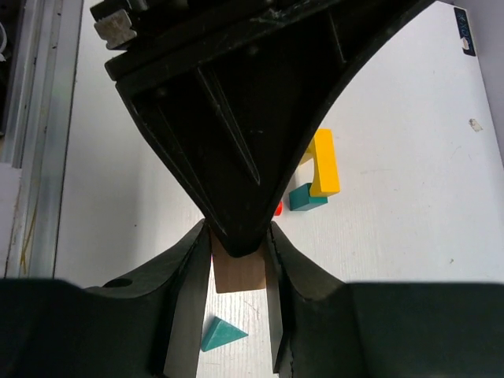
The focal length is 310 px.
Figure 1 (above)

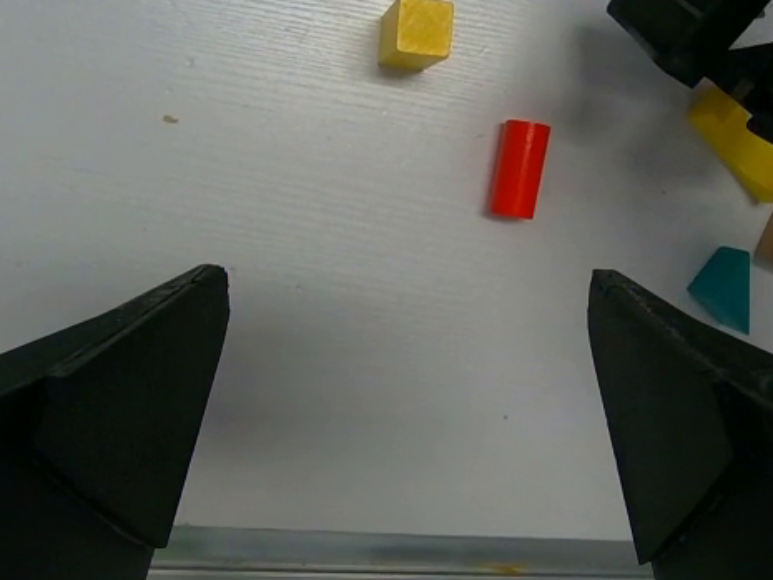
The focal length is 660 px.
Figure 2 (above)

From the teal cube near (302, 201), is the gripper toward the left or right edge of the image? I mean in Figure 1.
left

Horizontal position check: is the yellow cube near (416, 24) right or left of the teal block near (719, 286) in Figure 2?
left

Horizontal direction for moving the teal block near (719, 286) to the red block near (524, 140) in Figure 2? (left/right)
left

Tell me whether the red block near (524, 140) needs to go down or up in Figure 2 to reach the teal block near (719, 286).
down

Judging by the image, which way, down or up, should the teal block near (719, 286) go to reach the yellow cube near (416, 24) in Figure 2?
up

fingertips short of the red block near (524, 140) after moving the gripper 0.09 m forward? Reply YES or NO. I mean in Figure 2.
YES

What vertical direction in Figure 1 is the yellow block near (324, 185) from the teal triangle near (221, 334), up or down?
up

